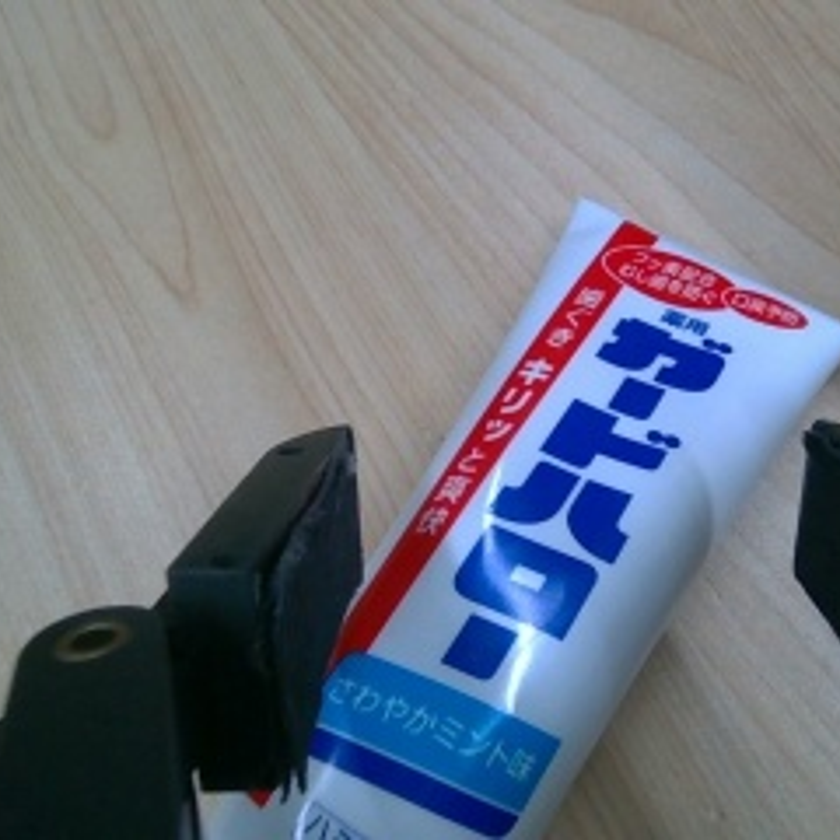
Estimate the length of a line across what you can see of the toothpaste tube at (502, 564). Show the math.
Actual size ≈ 4.1 cm
Opposite edges: (407, 508), (644, 649)
Size in the image = √((644 - 407)² + (649 - 508)²) = 276 px
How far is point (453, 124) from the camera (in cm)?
17.5
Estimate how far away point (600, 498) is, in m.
0.115
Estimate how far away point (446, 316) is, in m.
0.157
